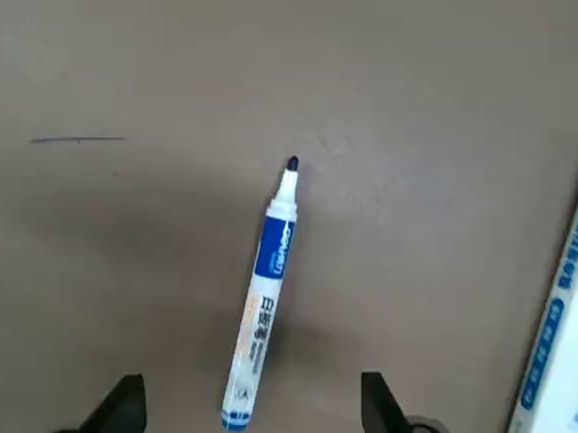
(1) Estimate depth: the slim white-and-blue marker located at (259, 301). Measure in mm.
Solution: I'd say 185 millimeters.
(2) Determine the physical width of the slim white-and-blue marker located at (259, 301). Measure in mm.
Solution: 15 millimeters or so.
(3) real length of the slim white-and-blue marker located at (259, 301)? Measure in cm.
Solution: Best guess, 13.7 centimeters.
